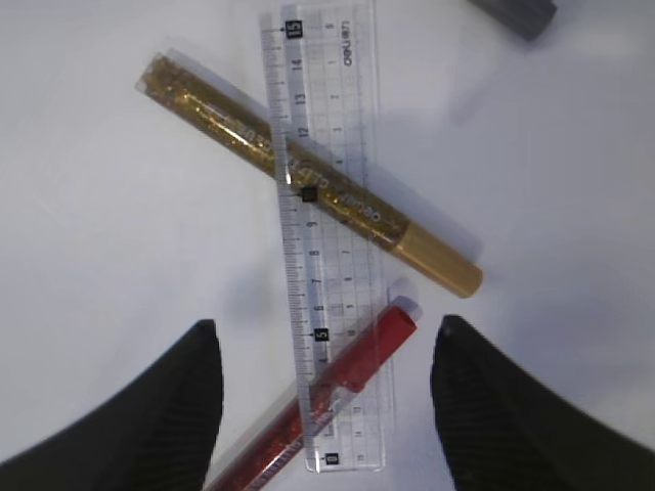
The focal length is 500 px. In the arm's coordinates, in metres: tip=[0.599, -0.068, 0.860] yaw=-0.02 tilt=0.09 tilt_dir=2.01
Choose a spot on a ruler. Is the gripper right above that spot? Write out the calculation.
Ruler: at (319, 45)
Where the gripper would land: (328, 240)
Error right in the picture ≈ -0.003 m
Error up in the picture ≈ 0.065 m
Picture right, in the arm's axes = (cos(yaw), sin(yaw)) = (cos(-0.02), sin(-0.02)) = (1.000, -0.020)
Picture up, in the arm's axes = (-sin(yaw), cos(yaw)) = (0.020, 1.000)
Move = error right × picture right + error up × picture up = -0.003 × (1.000, -0.020) + 0.065 × (0.020, 1.000) = (-0.002, 0.065) m
New position = tip + move = (0.599, -0.068) + (-0.002, 0.065) = (0.597, -0.003) m
Length of the move = √((-0.002)² + 0.065²) = 0.065 m
Lined up (within 0.02 m)? 0.065 ≥ 0.02, so no
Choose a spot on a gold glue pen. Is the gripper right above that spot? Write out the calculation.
Gold glue pen: at (182, 92)
Where the gripper would land: (328, 240)
Error right in the picture ≈ -0.047 m
Error up in the picture ≈ 0.050 m
Picture right, in the arm's axes = (cos(yaw), sin(yaw)) = (cos(-0.02), sin(-0.02)) = (1.000, -0.020)
Picture up, in the arm's axes = (-sin(yaw), cos(yaw)) = (0.020, 1.000)
Move = error right × picture right + error up × picture up = -0.047 × (1.000, -0.020) + 0.050 × (0.020, 1.000) = (-0.046, 0.051) m
New position = tip + move = (0.599, -0.068) + (-0.046, 0.051) = (0.553, -0.017) m
Length of the move = √((-0.046)² + 0.051²) = 0.069 m
Lined up (within 0.02 m)? 0.069 ≥ 0.02, so no
